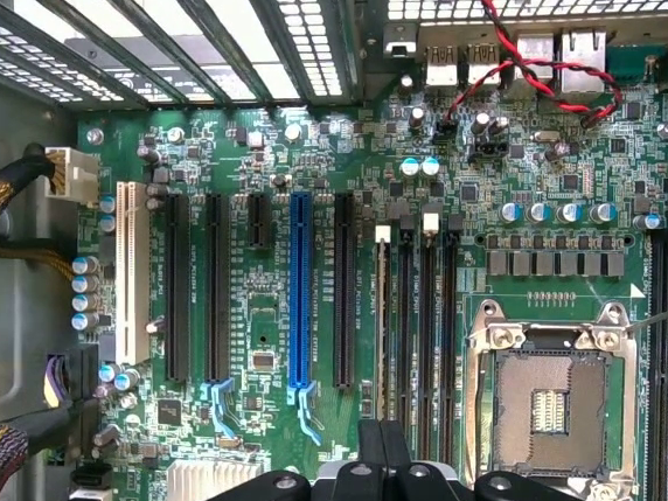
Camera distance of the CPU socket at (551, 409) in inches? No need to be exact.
8 in.
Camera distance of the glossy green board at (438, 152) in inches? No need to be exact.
8 in.
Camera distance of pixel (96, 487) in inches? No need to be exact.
9 in.
